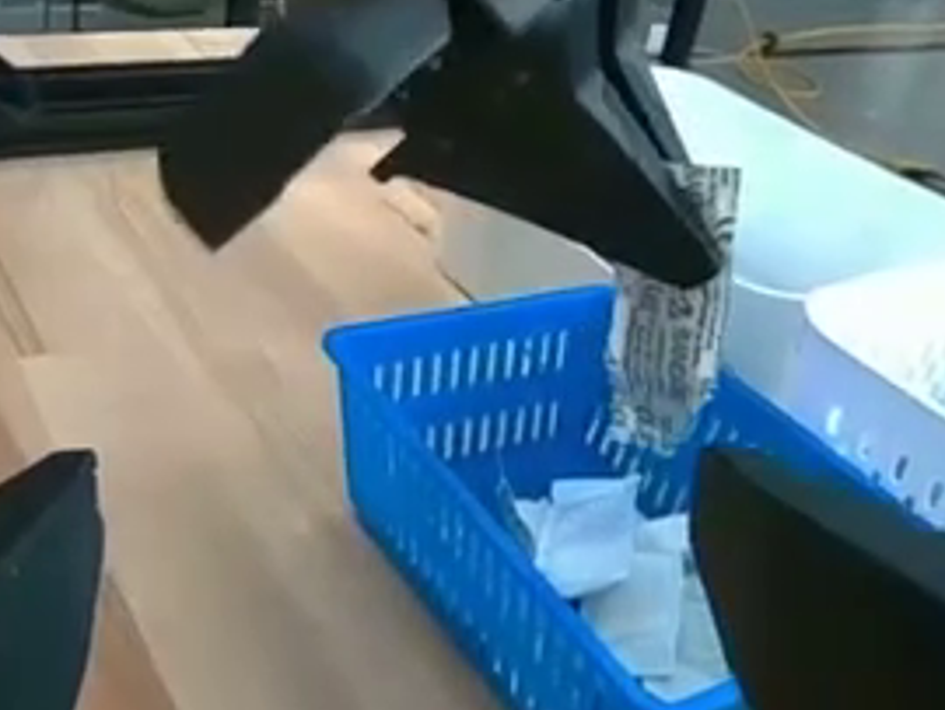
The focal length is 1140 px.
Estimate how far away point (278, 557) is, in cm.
33.4
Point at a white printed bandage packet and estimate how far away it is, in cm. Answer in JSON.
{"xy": [663, 344], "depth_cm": 26.2}
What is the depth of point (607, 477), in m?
0.38
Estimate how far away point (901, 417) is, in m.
0.29
